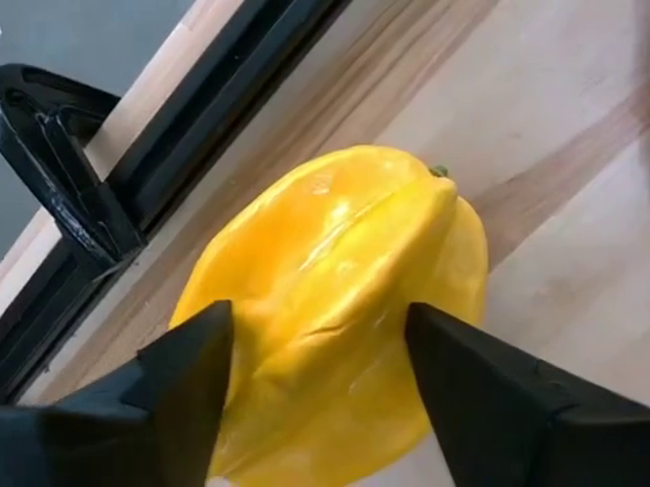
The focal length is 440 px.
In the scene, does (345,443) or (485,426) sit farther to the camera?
(345,443)

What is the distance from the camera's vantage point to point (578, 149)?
14.3cm

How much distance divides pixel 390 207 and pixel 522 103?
7.0 cm

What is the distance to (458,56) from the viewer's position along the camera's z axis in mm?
146

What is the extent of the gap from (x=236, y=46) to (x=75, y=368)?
143 mm

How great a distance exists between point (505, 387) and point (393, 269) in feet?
0.12

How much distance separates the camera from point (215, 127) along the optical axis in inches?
5.49

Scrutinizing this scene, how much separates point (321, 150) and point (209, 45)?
5.0cm

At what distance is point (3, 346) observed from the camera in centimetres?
17.2

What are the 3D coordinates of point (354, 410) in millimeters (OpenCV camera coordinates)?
(7, 42, 112)

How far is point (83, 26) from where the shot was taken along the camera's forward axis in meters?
1.01

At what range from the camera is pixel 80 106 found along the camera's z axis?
0.15 meters

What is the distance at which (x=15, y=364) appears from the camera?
0.557 feet

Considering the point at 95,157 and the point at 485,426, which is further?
the point at 95,157

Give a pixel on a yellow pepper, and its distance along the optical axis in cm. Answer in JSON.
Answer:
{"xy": [341, 271], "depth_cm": 10.2}

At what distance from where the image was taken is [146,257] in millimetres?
164

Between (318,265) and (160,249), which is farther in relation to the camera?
(160,249)

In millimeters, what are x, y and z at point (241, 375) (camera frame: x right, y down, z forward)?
(-20, 31, 101)
